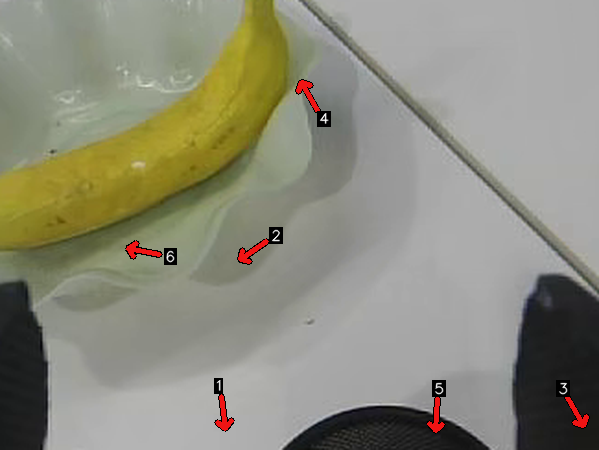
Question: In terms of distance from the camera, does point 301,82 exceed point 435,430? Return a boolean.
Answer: true

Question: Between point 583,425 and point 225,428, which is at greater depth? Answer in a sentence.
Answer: Point 225,428 is the farther one.

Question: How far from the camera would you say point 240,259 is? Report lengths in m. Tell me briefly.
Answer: Approximately 0.45 m.

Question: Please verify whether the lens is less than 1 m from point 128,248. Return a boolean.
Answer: true

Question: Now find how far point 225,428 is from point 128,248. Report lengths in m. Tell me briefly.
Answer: ~0.11 m

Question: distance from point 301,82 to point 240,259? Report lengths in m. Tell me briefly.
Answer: Estimated: 0.09 m.

